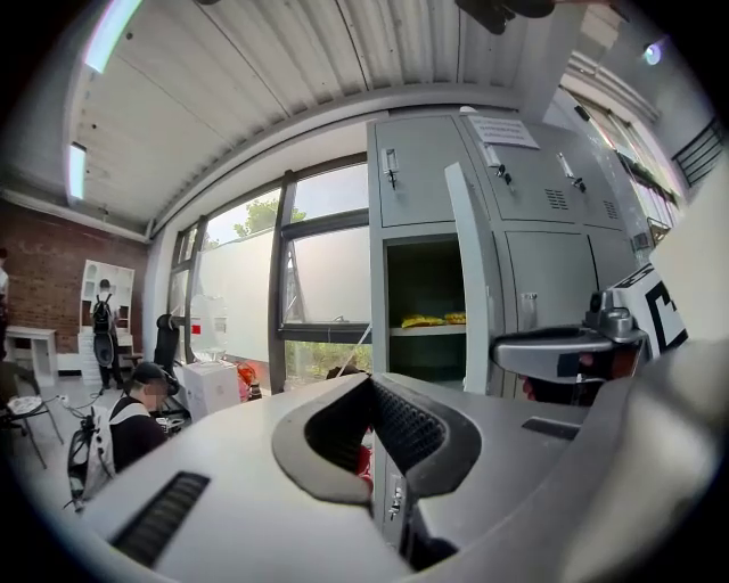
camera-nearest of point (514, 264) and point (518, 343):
point (518, 343)
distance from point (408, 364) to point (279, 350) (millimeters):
1033
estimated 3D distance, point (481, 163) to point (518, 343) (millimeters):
493
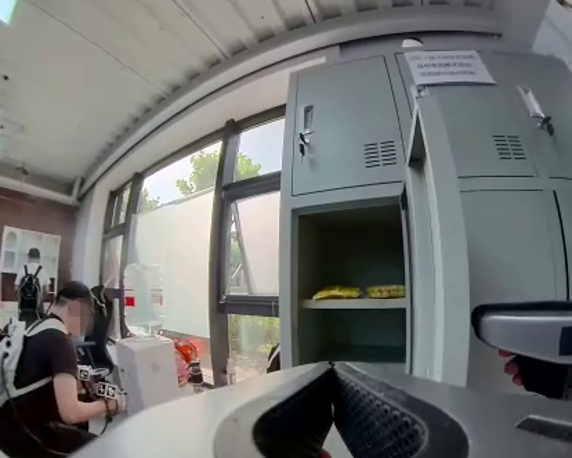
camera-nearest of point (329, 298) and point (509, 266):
point (509, 266)
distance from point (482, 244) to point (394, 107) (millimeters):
365
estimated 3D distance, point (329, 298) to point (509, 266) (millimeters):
380
